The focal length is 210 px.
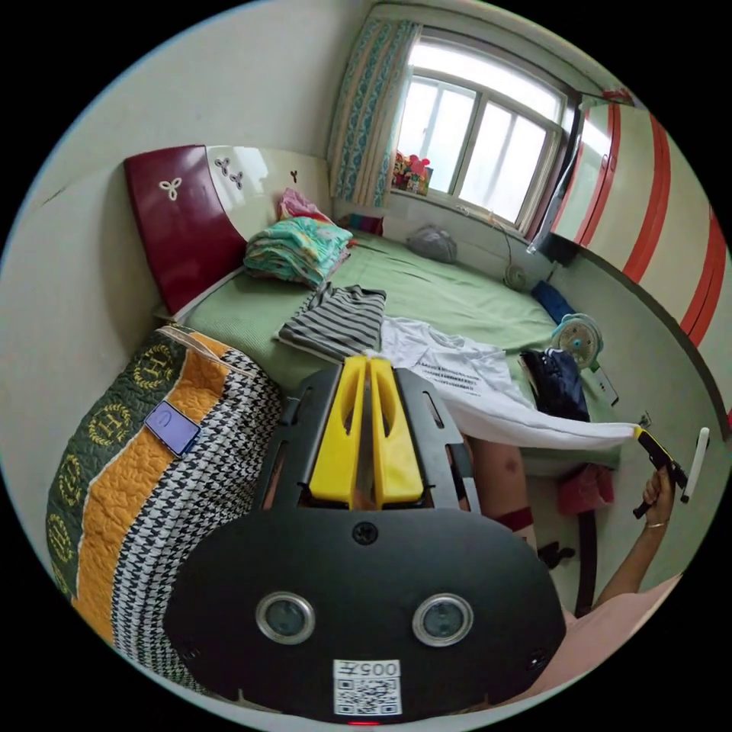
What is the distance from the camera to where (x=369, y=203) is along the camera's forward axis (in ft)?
5.51

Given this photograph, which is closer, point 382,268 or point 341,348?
point 341,348

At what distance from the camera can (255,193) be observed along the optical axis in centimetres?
78.8

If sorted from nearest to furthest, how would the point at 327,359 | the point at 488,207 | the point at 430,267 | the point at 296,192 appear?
the point at 327,359 < the point at 296,192 < the point at 430,267 < the point at 488,207

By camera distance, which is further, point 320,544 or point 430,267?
point 430,267

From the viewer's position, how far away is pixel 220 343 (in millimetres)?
639

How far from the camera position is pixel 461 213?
1652mm

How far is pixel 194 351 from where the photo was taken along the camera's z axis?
53.7 cm

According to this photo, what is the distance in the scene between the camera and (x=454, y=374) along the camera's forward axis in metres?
0.78

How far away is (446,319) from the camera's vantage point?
1034mm

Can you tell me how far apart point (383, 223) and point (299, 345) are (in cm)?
182.7

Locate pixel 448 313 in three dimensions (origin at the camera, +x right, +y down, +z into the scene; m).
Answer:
(0.423, -0.300, 1.084)

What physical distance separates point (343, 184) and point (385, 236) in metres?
0.67

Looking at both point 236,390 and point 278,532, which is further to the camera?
point 236,390

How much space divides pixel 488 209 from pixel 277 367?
2682 mm

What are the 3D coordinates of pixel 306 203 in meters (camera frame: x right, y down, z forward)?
(-0.431, -1.128, 1.166)

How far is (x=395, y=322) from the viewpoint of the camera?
2.894ft

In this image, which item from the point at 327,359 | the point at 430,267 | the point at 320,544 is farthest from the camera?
the point at 430,267

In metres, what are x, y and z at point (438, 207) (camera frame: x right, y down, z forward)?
(0.664, -1.562, 1.661)

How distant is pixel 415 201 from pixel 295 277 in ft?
5.18

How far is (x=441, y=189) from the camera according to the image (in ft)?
5.70

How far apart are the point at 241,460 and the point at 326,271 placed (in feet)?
2.95

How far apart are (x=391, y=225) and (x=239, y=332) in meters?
1.87
